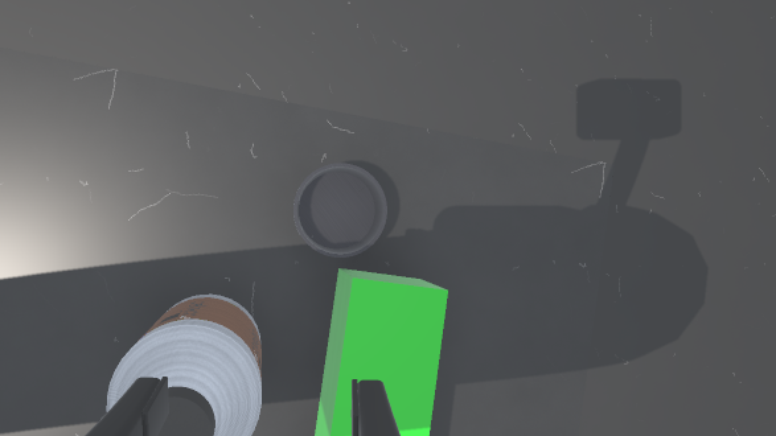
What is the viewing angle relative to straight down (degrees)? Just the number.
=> 12
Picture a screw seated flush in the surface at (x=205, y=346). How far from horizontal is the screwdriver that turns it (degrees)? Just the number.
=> 35
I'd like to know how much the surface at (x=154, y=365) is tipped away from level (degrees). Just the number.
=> 55
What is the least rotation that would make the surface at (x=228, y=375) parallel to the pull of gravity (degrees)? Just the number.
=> 35
